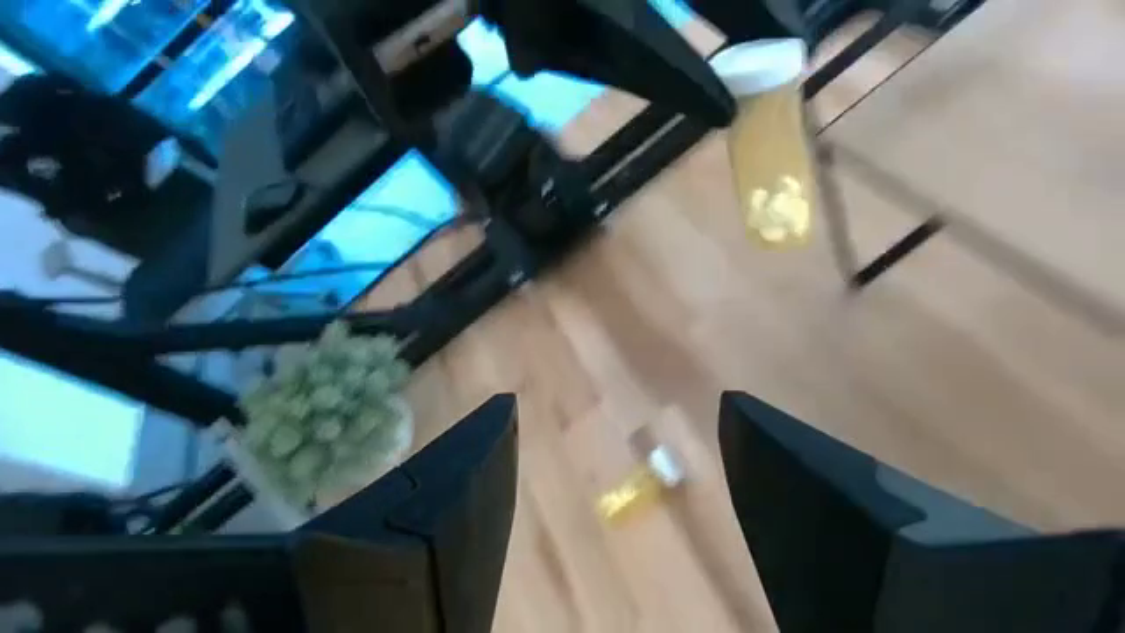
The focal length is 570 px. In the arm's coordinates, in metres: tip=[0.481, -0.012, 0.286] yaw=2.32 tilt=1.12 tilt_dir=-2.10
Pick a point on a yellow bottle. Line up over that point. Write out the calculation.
Yellow bottle: pixel (760, 67)
Going straight down, the gripper lands: below the image
Gap right in the image ≈ 0.045 m
Gap up in the image ≈ 0.113 m
Image right, in the arm's axes = (cos(yaw), sin(yaw)) = (cos(2.32), sin(2.32)) = (-0.681, 0.732)
Image up, in the arm's axes = (-sin(yaw), cos(yaw)) = (-0.732, -0.681)
Move = gap right × image right + gap up × image up = 0.045 × (-0.681, 0.732) + 0.113 × (-0.732, -0.681) = (-0.113, -0.044) m
Goal = tip + move = (0.481, -0.012) + (-0.113, -0.044) = (0.368, -0.056) m
Length of the move = √((-0.113)² + (-0.044)²) = 0.121 m
Lined up before moving (within 0.02 m)? 0.121 ≥ 0.02, so no
